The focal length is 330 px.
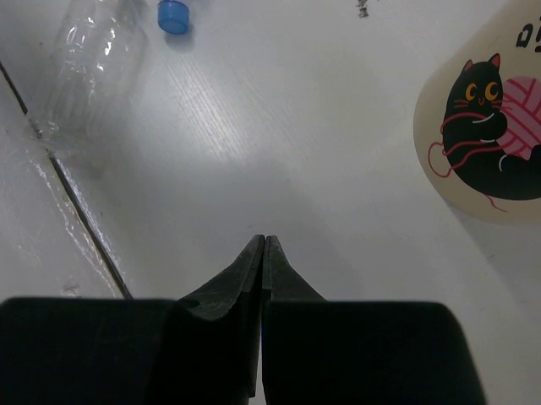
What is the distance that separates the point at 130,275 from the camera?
1.078 ft

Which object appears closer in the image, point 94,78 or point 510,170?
point 510,170

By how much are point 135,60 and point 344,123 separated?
241 mm

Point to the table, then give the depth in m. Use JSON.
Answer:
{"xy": [279, 143], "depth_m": 0.359}

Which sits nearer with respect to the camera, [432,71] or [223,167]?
[223,167]

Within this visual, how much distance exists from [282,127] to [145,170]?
0.152 m

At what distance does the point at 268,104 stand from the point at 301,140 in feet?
0.179

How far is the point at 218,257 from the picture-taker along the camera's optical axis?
0.336m

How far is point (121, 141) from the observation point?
34.9 cm

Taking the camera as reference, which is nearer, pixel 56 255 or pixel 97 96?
pixel 56 255

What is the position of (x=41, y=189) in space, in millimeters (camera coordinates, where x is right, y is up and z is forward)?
(-240, 11, 334)

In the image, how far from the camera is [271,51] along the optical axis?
37.5cm

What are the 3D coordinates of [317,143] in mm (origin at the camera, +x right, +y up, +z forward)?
(43, 62, 361)

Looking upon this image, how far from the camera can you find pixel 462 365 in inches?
1.17

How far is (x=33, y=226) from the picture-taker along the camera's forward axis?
1.075ft

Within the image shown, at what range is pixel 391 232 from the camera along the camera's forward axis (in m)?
0.351

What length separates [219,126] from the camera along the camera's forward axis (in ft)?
1.173

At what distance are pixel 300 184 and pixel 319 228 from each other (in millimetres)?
50
